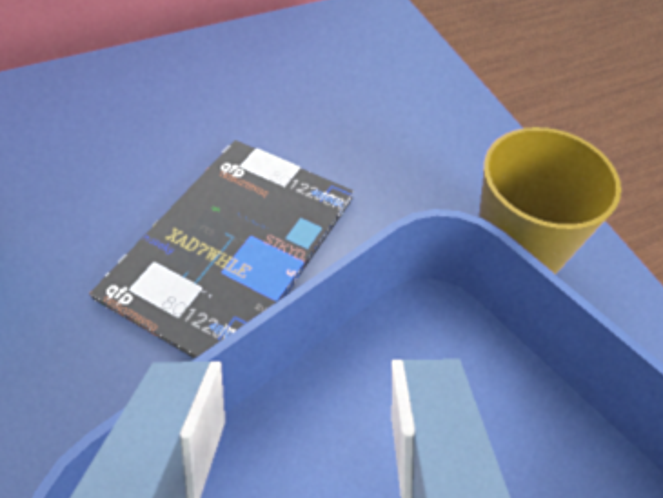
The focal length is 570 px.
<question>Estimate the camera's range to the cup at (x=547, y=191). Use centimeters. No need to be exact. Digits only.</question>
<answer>43</answer>
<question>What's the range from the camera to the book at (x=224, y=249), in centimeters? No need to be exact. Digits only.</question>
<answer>45</answer>
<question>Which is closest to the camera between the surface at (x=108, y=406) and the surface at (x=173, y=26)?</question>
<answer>surface at (x=108, y=406)</answer>
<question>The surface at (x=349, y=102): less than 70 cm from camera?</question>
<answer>Yes</answer>
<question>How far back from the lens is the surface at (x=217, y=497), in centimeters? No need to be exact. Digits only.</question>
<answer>36</answer>
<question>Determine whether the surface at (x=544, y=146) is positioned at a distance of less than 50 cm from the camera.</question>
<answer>Yes</answer>
